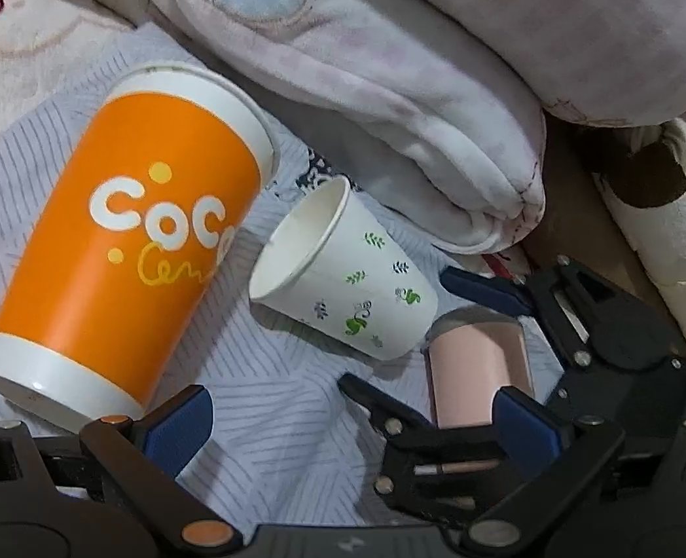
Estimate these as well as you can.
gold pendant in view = No.
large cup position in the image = (133,260)
